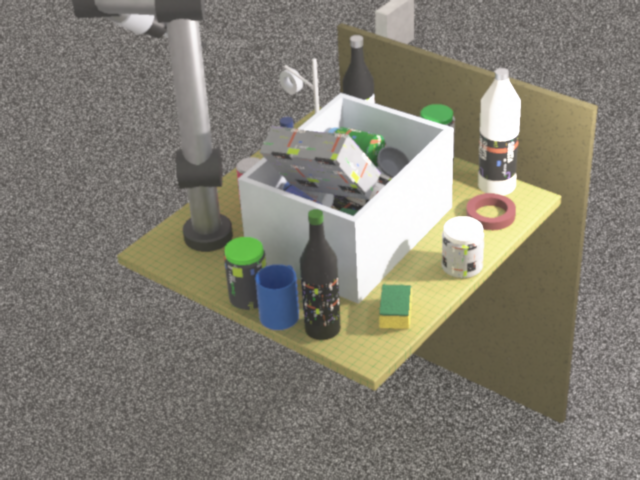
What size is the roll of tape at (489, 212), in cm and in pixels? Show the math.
Actual span ≈ 11.2 cm
Edge pixels: (466, 212), (515, 212)
Span in pixels = 515 − 466 = 49 px
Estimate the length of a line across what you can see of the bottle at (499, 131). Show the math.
Actual span ≈ 8.6 cm
Edge pixels: (480, 130), (517, 132)
Span in pixels = √((517 − 480)² + (132 − 130)²) = 37 px
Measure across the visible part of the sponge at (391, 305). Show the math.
Actual span ≈ 6.2 cm
Edge pixels: (380, 305), (410, 307)
Span in pixels = √((410 − 380)² + (307 − 305)²) = 30 px
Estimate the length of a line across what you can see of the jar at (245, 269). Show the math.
Actual span ≈ 15.7 cm
Edge pixels: (242, 237), (250, 309)
Span in pixels = √((250 − 242)² + (309 − 237)²) = 72 px
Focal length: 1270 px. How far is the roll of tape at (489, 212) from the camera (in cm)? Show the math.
Distance from the camera = focal length × actual span / span in pixels = 1270 × 11.2 / 49 = 290.3 cm
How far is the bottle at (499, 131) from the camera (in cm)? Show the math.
Distance from the camera = focal length × actual span / span in pixels = 1270 × 8.6 / 37 = 295.2 cm
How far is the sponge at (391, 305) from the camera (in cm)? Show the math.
Distance from the camera = focal length × actual span / span in pixels = 1270 × 6.2 / 30 = 262.5 cm
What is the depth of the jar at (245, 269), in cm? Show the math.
Distance from the camera = focal length × actual span / span in pixels = 1270 × 15.7 / 72 = 276.9 cm
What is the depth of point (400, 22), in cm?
518.9
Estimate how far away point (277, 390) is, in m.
3.73
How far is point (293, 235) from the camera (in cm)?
271.7
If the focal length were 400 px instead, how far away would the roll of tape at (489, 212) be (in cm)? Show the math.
Distance from the camera = focal length × actual span / span in pixels = 400 × 11.2 / 49 = 91.4 cm
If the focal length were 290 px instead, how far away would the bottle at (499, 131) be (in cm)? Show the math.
Distance from the camera = focal length × actual span / span in pixels = 290 × 8.6 / 37 = 67.4 cm
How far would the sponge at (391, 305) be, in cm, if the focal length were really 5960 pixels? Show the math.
Distance from the camera = focal length × actual span / span in pixels = 5960 × 6.2 / 30 = 1231.7 cm
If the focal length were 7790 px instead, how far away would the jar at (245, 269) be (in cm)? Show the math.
Distance from the camera = focal length × actual span / span in pixels = 7790 × 15.7 / 72 = 1698.7 cm
